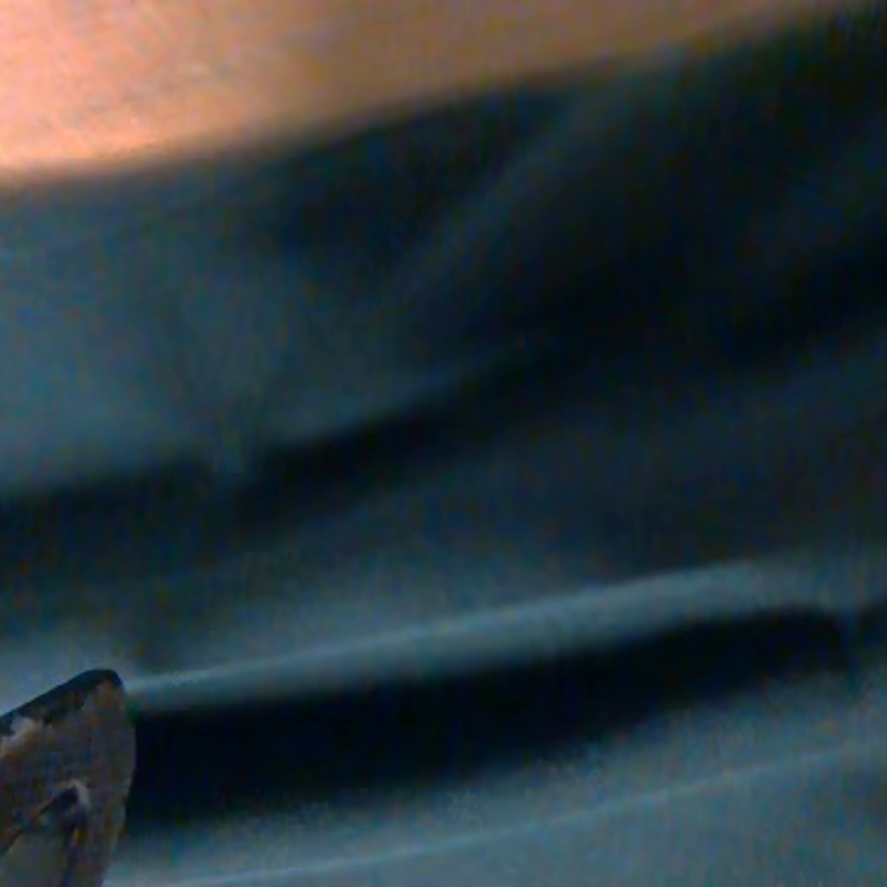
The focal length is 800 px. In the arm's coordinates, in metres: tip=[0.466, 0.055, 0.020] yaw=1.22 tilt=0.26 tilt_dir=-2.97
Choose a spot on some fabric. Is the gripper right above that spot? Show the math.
Fabric: at (516, 434)
Where the gripper would land: (545, 616)
Gap right in the picture ~ -0.005 m
Gap up in the picture ~ 0.030 m
Picture right, in the arm's axes = (cos(yaw), sin(yaw)) = (cos(1.22), sin(1.22)) = (0.344, 0.939)
Picture up, in the arm's axes = (-sin(yaw), cos(yaw)) = (-0.939, 0.344)
Move = gap right * picture right + gap up * picture up = -0.005 * (0.344, 0.939) + 0.030 * (-0.939, 0.344) = (-0.030, 0.006) m
Target = tip + move = (0.466, 0.055) + (-0.030, 0.006) = (0.436, 0.061) m
Distance to move = sqrt((-0.030)**2 + 0.006**2) = 0.031 m
Lined up (within 0.02 m)? 0.031 >= 0.02, so no
